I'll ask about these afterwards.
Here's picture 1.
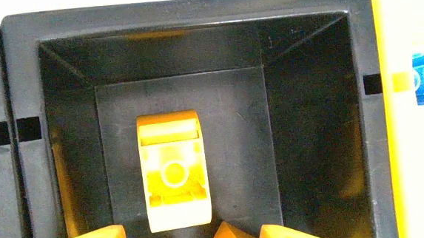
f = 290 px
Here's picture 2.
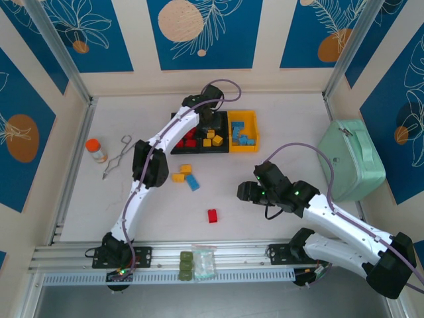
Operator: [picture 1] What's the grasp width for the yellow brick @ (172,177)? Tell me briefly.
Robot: From the image, the width of the yellow brick @ (172,177) is estimated at 3.2cm.
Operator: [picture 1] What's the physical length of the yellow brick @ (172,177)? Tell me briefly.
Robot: Based on the photo, the length of the yellow brick @ (172,177) is estimated at 5.8cm.
